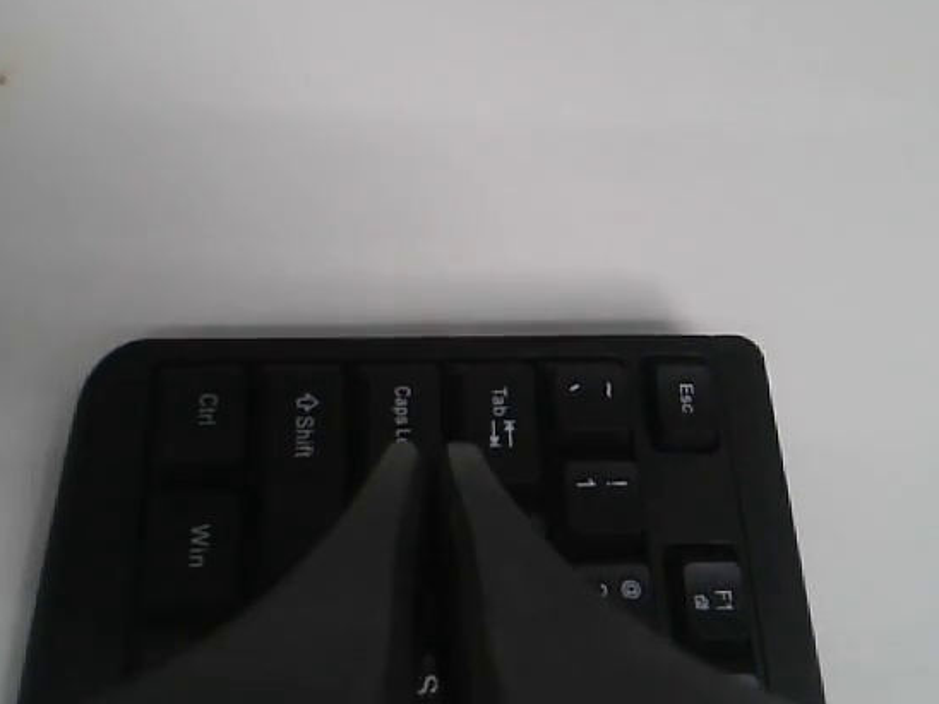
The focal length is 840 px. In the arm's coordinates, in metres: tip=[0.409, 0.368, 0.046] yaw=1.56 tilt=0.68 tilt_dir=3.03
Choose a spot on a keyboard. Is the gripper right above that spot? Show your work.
Keyboard: at (221, 451)
Going straight down, the gripper lands at: (398, 563)
Error right in the image ≈ -0.035 m
Error up in the image ≈ 0.019 m
Image right, in the arm's axes = (cos(yaw), sin(yaw)) = (cos(1.56), sin(1.56)) = (0.011, 1.000)
Image up, in the arm's axes = (-sin(yaw), cos(yaw)) = (-1.000, 0.011)
Move = error right * image right + error up * image up = -0.035 * (0.011, 1.000) + 0.019 * (-1.000, 0.011) = (-0.019, -0.035) m
Target = tip + move = (0.409, 0.368) + (-0.019, -0.035) = (0.390, 0.333) m
Distance to move = sqrt((-0.019)^2 + (-0.035)^2) = 0.040 m
Lined up (within 0.02 m)? 0.040 >= 0.02, so no
